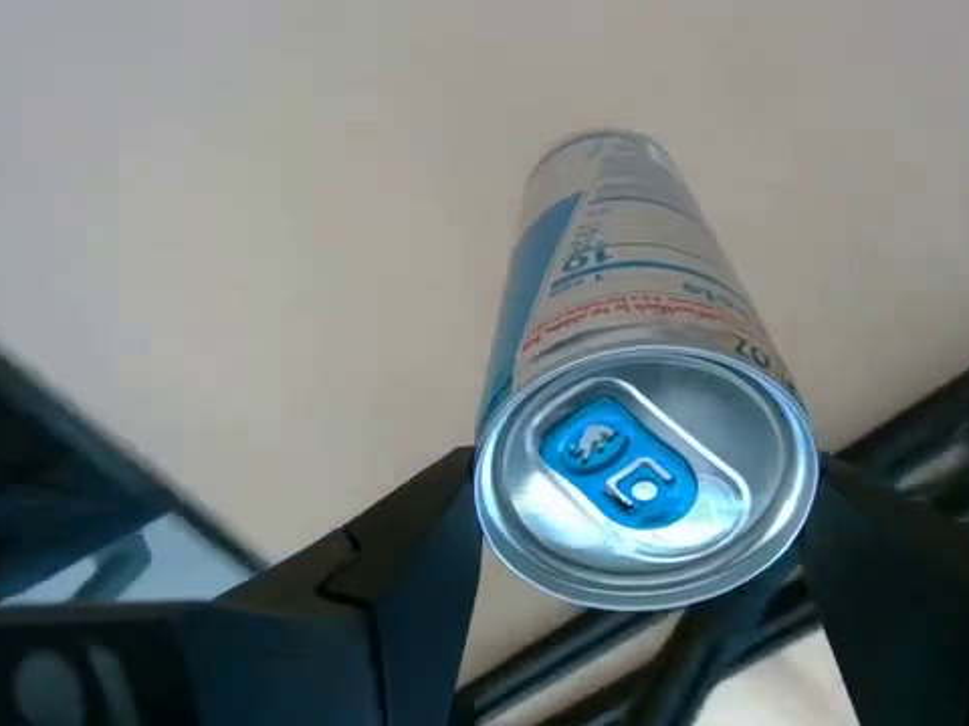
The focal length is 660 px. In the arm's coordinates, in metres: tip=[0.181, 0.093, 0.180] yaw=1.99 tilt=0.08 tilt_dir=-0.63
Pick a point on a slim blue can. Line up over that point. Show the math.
Slim blue can: at (636, 384)
Spot straight below the gripper: (644, 478)
Gap right in the image: about -0.002 m
Gap up in the image: about 0.022 m
Image right, in the arm's axes = (cos(yaw), sin(yaw)) = (cos(1.99), sin(1.99)) = (-0.407, 0.913)
Image up, in the arm's axes = (-sin(yaw), cos(yaw)) = (-0.913, -0.407)
Move = gap right * image right + gap up * image up = -0.002 * (-0.407, 0.913) + 0.022 * (-0.913, -0.407) = (-0.019, -0.011) m
New position = tip + move = (0.181, 0.093) + (-0.019, -0.011) = (0.162, 0.082) m
Distance to move = sqrt((-0.019)^2 + (-0.011)^2) = 0.022 m
Lined up before moving (within 0.02 m)? 0.022 >= 0.02, so no
